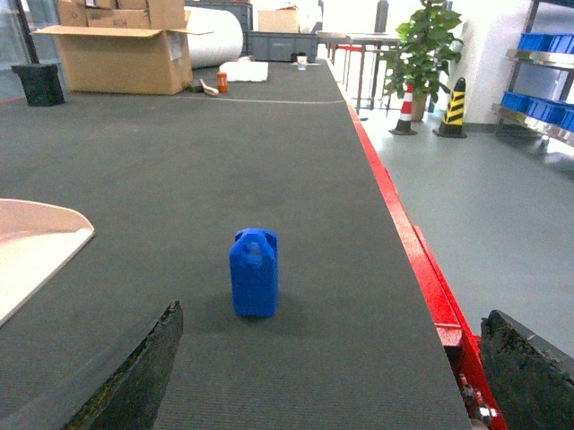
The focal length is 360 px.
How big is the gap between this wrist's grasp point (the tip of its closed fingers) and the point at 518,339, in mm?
47

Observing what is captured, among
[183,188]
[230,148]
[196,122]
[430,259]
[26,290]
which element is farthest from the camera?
[196,122]

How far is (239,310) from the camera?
38.2cm

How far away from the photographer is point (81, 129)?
1041 mm

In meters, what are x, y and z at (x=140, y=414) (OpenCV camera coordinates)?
(-0.034, 0.043, 0.079)

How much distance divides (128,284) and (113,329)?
0.073 m

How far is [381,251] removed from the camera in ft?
1.673

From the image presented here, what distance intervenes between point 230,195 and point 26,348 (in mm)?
396

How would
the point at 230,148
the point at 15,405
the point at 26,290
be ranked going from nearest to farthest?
the point at 15,405, the point at 26,290, the point at 230,148

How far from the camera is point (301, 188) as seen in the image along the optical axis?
0.713 metres

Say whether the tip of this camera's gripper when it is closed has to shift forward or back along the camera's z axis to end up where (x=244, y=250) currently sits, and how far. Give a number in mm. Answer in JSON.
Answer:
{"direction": "forward", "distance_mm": 250}

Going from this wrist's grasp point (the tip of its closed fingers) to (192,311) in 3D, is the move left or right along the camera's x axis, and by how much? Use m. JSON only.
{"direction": "left", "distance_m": 0.119}

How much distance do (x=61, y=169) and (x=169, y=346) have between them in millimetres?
830

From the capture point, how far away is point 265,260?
35.0 cm

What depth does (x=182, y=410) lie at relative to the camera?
0.971 feet

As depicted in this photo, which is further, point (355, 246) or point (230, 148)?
point (230, 148)

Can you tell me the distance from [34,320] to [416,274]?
1.462 ft

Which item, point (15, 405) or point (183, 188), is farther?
point (183, 188)

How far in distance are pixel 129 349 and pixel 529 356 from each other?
8.7cm

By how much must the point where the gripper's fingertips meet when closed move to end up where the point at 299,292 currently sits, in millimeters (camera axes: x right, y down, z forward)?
(-1, 60, 325)

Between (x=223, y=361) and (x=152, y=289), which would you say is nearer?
(x=223, y=361)

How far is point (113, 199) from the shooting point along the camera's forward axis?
649mm

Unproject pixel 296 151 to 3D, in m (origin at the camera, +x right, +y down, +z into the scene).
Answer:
(0.010, -0.180, 0.915)

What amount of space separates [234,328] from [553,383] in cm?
33.1

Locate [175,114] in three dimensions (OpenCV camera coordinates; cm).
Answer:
(-40.1, -37.2, 123.1)

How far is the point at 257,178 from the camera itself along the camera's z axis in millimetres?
752

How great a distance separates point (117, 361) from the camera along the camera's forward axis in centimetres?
7.3
